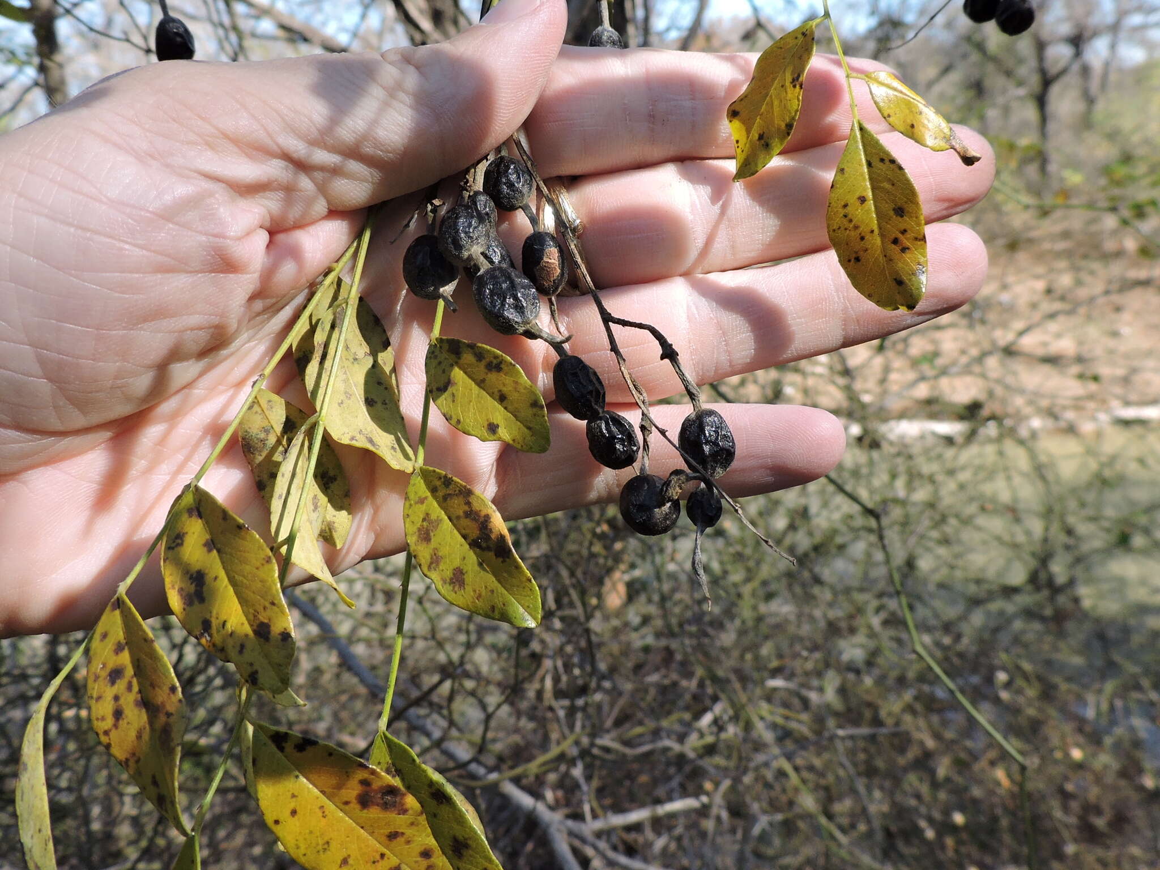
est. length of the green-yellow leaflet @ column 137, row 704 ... 1.5 inches
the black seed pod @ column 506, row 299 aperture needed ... 0.4 inches
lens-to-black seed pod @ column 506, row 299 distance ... 7.8 inches
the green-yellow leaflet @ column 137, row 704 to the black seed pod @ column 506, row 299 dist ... 3.7 inches
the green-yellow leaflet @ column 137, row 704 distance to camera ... 6.4 inches
